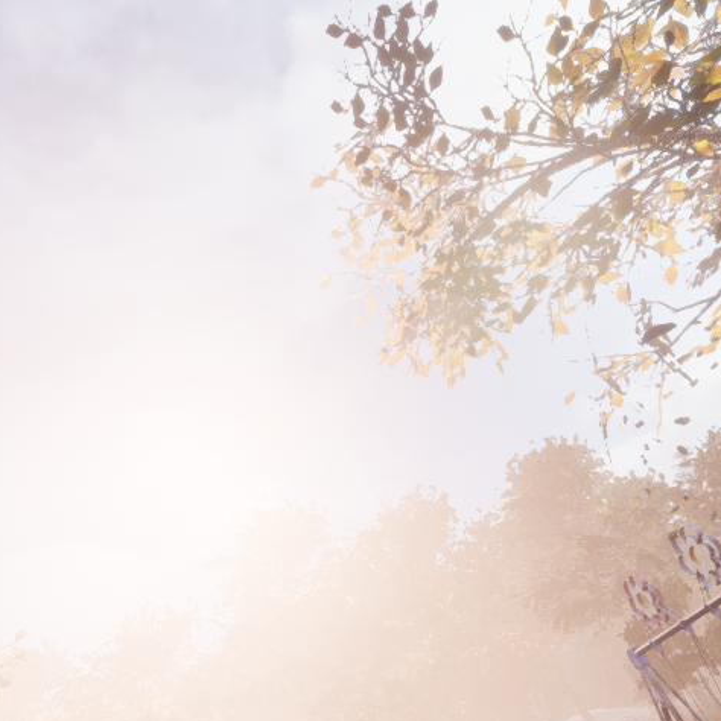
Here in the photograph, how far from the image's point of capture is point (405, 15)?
14.4 meters

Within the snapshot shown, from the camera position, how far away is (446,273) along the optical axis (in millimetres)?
18990

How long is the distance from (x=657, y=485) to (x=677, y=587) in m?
16.6

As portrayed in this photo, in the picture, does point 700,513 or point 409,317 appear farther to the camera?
point 700,513

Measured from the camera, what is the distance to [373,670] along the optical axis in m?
52.0

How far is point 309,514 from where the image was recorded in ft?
230

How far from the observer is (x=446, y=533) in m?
71.6

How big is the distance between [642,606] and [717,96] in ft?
39.8

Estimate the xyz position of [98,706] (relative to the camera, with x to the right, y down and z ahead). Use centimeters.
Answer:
(-2787, 3707, 5312)

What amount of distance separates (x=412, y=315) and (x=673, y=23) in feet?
44.1

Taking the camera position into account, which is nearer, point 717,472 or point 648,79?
point 648,79

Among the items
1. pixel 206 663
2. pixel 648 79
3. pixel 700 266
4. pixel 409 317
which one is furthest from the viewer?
pixel 206 663

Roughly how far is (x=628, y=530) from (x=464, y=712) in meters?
51.4

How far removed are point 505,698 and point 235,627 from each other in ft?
147

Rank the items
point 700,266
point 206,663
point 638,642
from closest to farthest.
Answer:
point 638,642 → point 700,266 → point 206,663

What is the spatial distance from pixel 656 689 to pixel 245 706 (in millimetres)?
54922

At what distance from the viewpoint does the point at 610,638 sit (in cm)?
6146

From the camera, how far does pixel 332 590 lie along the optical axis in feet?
204

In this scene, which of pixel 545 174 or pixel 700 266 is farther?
pixel 700 266

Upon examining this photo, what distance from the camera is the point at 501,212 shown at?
20.8m

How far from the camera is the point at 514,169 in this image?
18814mm

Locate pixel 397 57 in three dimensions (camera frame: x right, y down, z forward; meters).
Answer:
(1.34, -10.36, 16.66)

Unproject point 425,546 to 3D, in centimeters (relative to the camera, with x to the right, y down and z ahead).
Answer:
(914, 2553, 6618)
